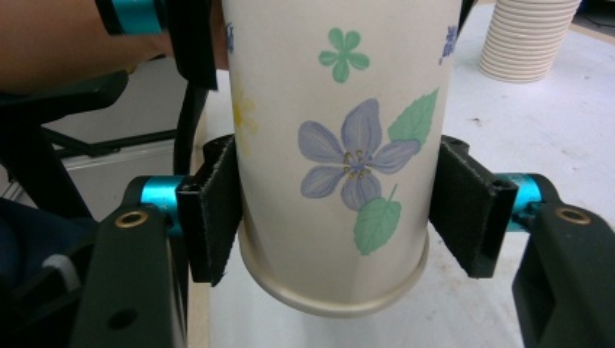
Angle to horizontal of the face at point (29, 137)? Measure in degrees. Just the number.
88

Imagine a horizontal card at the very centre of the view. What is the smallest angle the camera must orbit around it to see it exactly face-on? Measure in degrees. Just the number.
48

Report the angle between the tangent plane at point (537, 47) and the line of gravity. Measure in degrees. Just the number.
3

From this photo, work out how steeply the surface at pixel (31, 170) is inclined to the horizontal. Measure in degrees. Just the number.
85

